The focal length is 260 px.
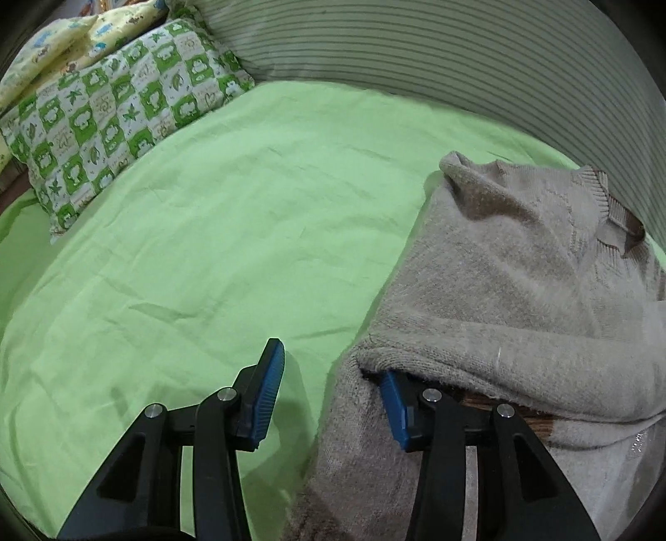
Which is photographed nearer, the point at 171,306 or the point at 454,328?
the point at 454,328

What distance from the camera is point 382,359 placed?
93 mm

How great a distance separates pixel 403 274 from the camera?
12.2 centimetres

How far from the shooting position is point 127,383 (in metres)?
0.106

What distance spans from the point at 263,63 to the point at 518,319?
0.371 meters

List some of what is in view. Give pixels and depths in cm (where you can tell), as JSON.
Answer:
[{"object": "light green sheet", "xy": [167, 291], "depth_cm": 13.6}, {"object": "yellow pillow", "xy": [54, 46]}, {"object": "bed", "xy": [217, 233], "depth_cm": 15.4}, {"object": "big pale padded headboard", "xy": [437, 54]}]

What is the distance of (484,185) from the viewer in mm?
134

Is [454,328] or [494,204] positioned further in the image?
[494,204]

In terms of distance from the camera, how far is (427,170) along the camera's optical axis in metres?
0.169

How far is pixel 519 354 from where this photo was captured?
77 mm

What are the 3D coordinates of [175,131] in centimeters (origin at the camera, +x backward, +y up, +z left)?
(-22.4, 17.4, 17.9)

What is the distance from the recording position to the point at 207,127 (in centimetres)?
21.5

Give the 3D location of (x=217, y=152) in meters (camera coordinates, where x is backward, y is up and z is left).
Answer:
(-0.193, 0.114, 0.099)

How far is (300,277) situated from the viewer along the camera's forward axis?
138mm

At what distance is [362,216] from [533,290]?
0.360ft

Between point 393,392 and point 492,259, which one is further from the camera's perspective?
point 492,259

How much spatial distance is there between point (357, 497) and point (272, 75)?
0.403 meters

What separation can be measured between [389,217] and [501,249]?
0.236 ft
